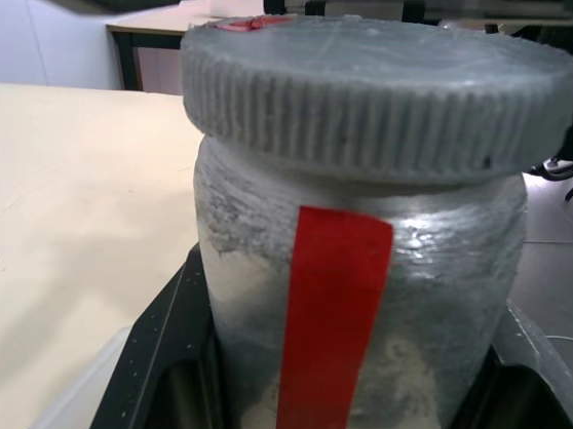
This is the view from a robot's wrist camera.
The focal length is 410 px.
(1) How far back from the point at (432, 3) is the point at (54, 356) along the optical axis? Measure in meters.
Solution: 0.129
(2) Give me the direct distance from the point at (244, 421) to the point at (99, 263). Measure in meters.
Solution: 0.243
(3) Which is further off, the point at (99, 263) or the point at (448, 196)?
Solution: point at (99, 263)
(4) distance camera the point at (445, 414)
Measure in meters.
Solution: 0.062
